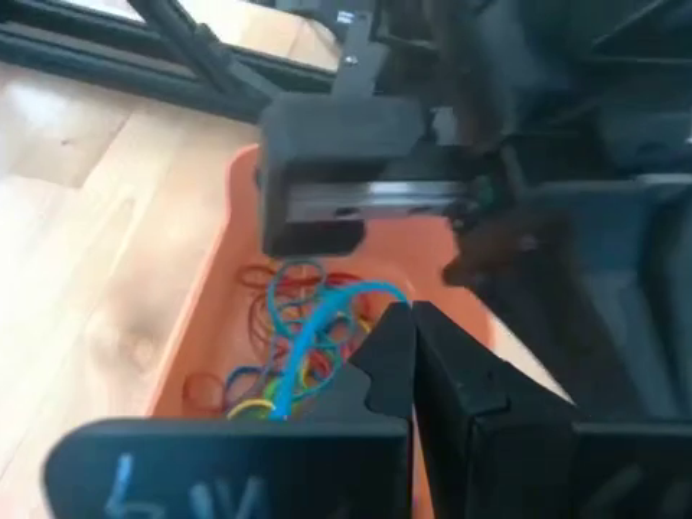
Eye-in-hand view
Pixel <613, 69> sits 11.1 cm from the camera.
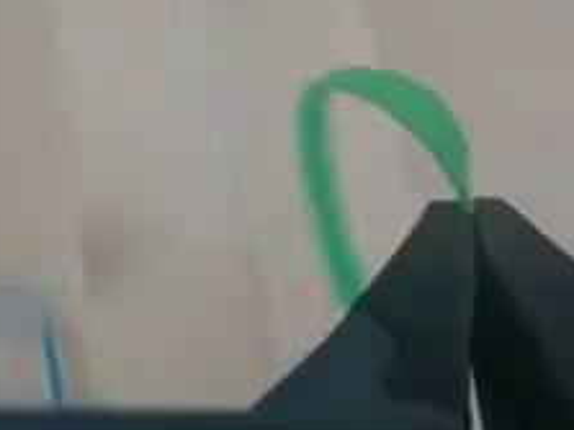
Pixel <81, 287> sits 23.8 cm from the camera.
